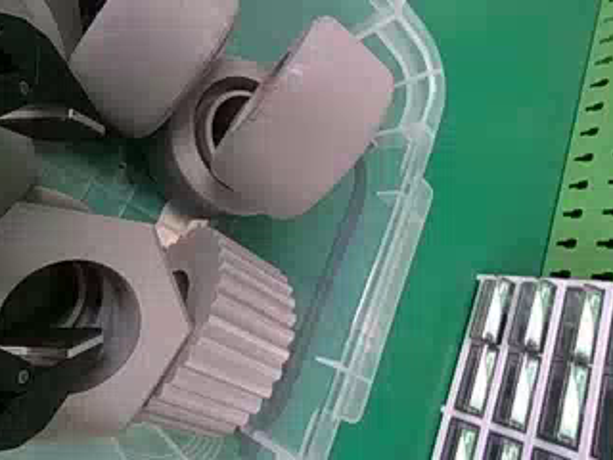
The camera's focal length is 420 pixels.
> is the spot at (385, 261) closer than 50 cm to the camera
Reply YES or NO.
YES
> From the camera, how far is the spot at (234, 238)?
Maybe 31.2 cm.
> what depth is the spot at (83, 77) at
The spot at (83, 77) sits about 18.6 cm away.
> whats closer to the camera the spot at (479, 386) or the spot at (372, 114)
Going with the spot at (372, 114).
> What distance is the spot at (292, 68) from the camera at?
I'd estimate 17.4 cm.
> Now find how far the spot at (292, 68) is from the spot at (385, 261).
That's roughly 10.2 cm.
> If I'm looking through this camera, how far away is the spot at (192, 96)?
It's roughly 23.4 cm from the lens.
